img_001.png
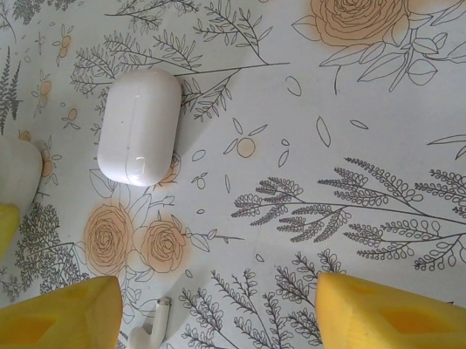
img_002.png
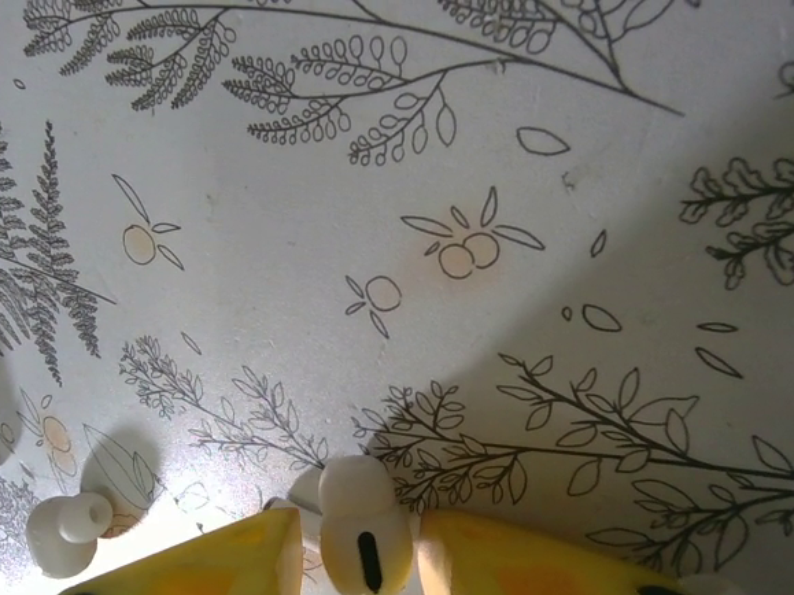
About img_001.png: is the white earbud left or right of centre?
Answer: left
